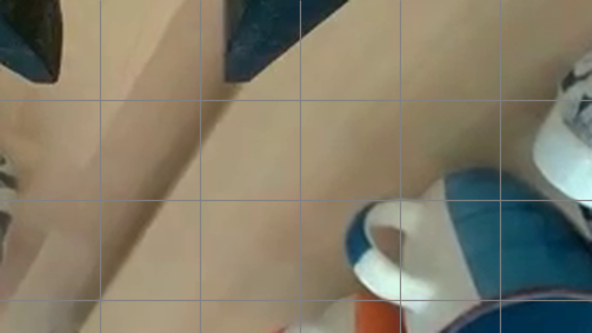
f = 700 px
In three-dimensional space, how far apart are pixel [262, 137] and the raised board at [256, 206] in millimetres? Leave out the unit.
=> 41
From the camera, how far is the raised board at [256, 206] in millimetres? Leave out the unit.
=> 359
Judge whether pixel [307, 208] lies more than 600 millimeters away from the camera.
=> No.
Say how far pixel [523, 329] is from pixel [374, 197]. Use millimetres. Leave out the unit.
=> 91
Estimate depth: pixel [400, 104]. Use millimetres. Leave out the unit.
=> 329
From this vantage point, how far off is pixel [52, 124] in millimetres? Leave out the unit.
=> 377
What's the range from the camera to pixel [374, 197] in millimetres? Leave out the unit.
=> 356
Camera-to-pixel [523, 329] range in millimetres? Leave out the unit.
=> 330
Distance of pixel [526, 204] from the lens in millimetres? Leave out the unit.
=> 305
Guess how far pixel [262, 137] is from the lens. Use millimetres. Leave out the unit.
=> 337
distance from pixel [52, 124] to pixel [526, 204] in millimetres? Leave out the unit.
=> 244
